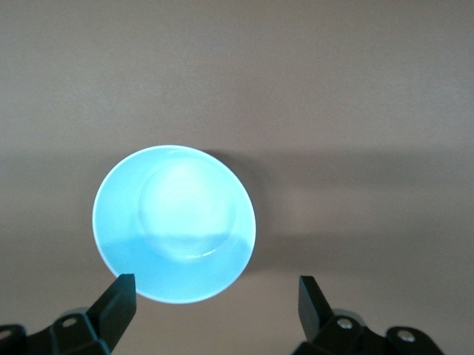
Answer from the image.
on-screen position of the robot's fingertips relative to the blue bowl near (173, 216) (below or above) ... below
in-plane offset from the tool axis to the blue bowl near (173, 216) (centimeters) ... left: 4.5; up: 1.7
